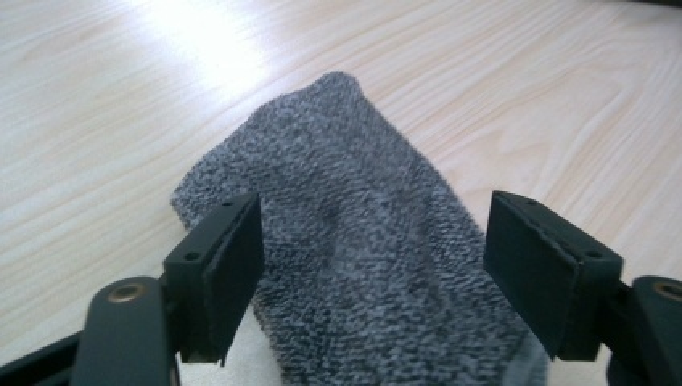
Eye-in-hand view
**Depth of pixel (324, 319) from the viewer? [metres] Digits only.**
0.096

**Give me the range from the camera to pixel (459, 357). [metres] Digits only.**
0.088

**Guess how far pixel (476, 304) is from the lens. [metres] Digits only.**
0.099

**Measured from the camera, is pixel (219, 161) farther than pixel (143, 168)? (yes/no)**
No.

**Is it the case that pixel (63, 209) lies farther from the camera than pixel (346, 330)? (yes/no)**
Yes.

**What distance is there between pixel (459, 357) and pixel (219, 161)? [metres] Digits only.**
0.107

